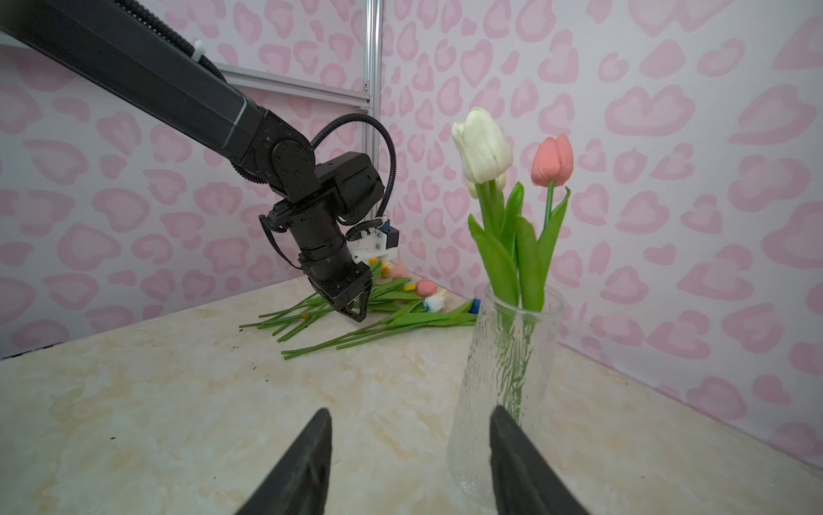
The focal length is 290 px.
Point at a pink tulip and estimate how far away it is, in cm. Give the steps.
Pixel: (553, 167)
Endpoints: (552, 137), (552, 182)
Span in pixels = 182 - 137 = 45 px
Physical span ≈ 4.1 cm
Depth = focal length × physical span / span in pixels = 290 × 4.1 / 45 = 26.4 cm
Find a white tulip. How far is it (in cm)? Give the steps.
Pixel: (481, 143)
Endpoints: (458, 152), (504, 136)
Span in pixels = √((504 - 458)² + (152 - 136)²) = 49 px
Physical span ≈ 3.1 cm
Depth = focal length × physical span / span in pixels = 290 × 3.1 / 49 = 18.3 cm
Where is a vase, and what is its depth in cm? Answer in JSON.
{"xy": [515, 335], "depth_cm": 22.5}
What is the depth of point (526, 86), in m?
0.52
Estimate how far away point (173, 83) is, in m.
0.23
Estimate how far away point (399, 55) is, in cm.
70.2
